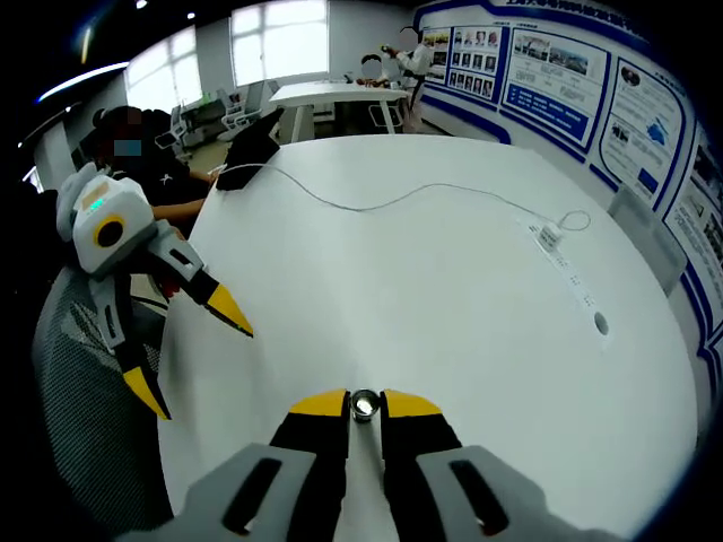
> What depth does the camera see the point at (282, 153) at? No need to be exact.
around 52 cm
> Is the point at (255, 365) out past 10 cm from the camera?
yes
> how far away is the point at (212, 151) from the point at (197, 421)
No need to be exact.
around 387 cm
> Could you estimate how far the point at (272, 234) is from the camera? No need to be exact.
around 32 cm
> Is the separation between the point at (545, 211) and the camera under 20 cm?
no
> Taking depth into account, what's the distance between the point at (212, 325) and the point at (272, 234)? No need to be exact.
around 15 cm
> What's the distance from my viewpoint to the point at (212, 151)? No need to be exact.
around 266 cm
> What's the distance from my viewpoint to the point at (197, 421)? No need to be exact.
around 16 cm
